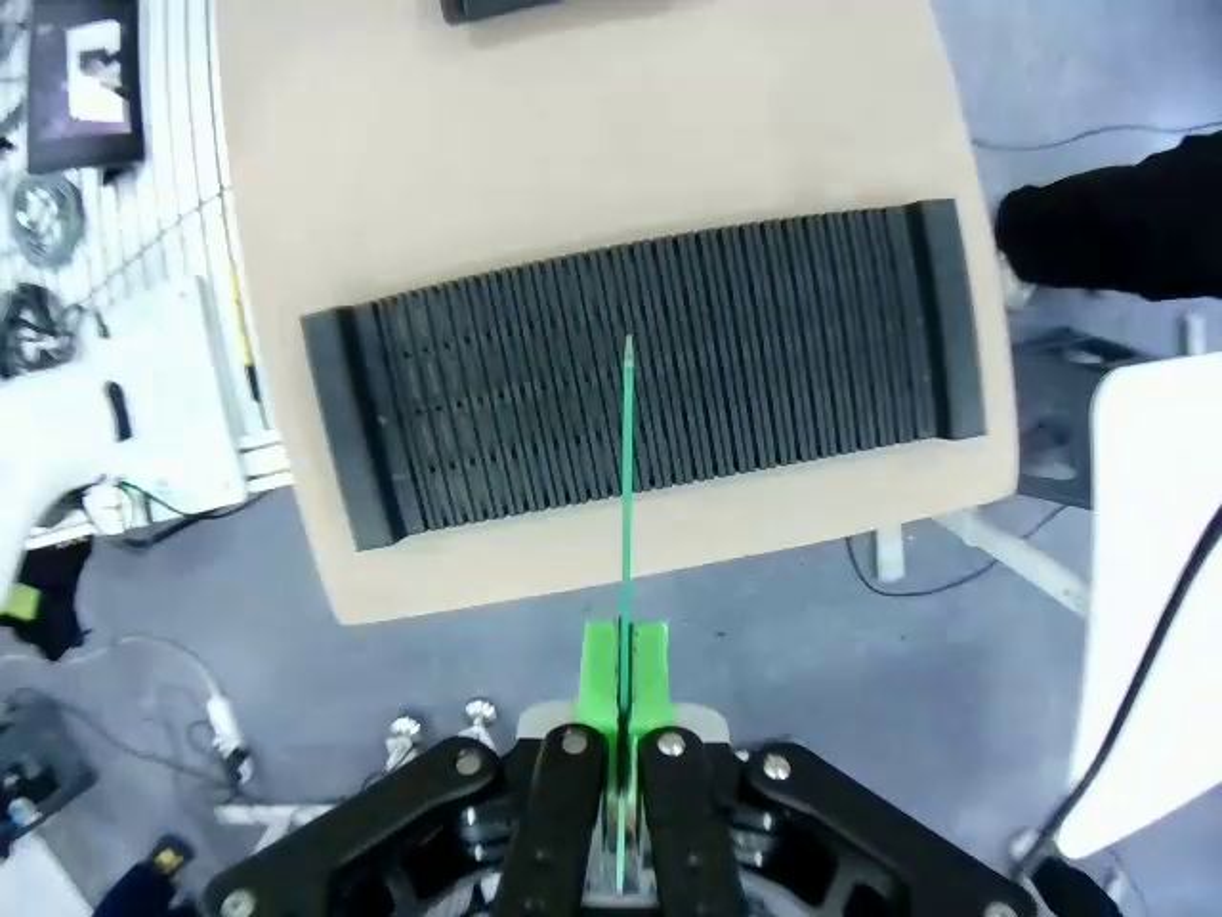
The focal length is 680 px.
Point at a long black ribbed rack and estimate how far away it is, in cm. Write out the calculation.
Position in the image: (804, 339)
Edge pixels: (625, 245), (670, 486)
Size in the image = √((670 - 625)² + (486 - 245)²) = 245 px
True size ≈ 17.6 cm
Depth = focal length · true size / size in the image = 680 · 17.6 / 245 = 48.8 cm
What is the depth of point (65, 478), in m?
0.44
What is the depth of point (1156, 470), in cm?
51.9
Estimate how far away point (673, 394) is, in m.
0.48
